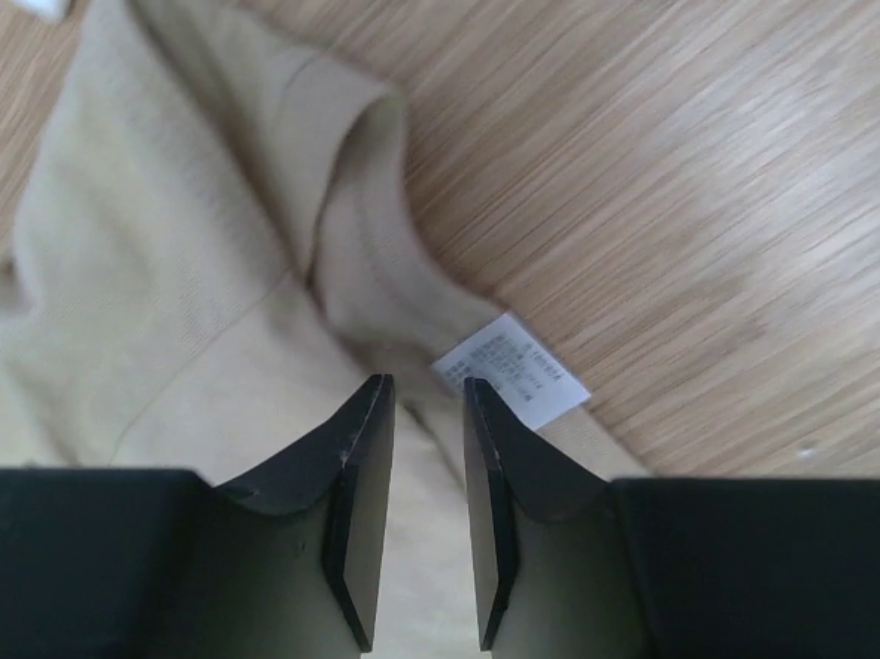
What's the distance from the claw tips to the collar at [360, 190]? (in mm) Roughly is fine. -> 53
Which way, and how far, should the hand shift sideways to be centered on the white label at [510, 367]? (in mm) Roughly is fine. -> 22 right
